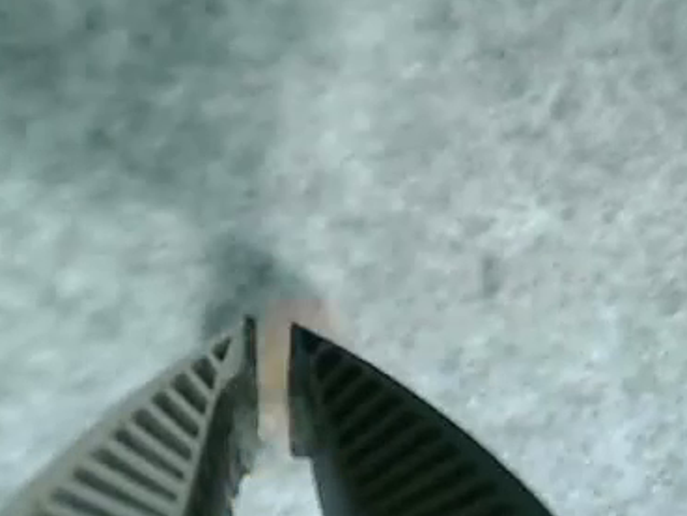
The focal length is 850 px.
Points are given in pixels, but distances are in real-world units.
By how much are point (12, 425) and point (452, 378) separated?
91mm

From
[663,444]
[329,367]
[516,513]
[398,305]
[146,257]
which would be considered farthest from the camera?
[663,444]

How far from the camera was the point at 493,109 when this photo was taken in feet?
0.514

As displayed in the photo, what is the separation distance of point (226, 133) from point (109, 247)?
0.095 feet

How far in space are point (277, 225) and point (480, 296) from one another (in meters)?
0.049

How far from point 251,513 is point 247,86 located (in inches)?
3.96

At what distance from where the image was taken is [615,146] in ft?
0.548

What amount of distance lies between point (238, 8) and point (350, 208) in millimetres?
44

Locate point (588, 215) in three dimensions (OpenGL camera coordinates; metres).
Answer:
(0.050, 0.009, -0.174)

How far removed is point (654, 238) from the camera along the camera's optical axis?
0.179 m

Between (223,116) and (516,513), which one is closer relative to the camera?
(516,513)

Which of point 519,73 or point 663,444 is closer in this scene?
point 519,73

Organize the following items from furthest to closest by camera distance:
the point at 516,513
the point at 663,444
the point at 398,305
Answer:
the point at 663,444, the point at 398,305, the point at 516,513

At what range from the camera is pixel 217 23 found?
0.133 meters

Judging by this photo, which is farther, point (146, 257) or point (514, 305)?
point (514, 305)

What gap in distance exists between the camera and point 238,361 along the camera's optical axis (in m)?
0.116

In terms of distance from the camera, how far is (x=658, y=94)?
0.536 feet

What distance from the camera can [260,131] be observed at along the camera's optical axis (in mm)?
145

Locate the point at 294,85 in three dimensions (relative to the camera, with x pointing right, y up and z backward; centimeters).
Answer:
(-0.8, 2.9, -14.2)

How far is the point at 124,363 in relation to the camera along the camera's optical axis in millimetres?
160

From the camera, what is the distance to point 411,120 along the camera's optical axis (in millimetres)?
153

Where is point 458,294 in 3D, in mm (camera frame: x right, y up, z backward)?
(24, -8, -177)
